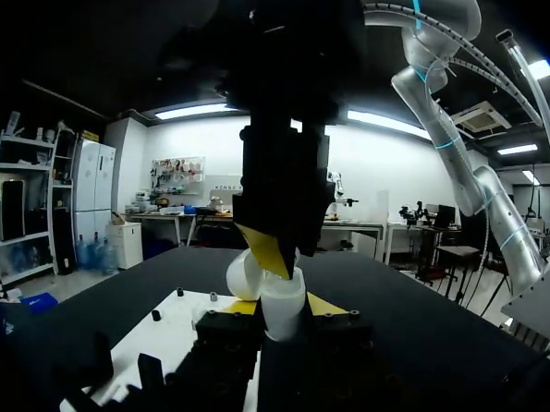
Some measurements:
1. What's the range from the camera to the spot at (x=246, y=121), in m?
3.178 meters
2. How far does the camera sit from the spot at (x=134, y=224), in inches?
87.1 inches
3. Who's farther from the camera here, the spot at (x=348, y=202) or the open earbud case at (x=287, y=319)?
the spot at (x=348, y=202)
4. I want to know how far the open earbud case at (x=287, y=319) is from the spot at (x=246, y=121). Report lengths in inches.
137.2 inches
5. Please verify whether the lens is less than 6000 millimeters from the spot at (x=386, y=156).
yep
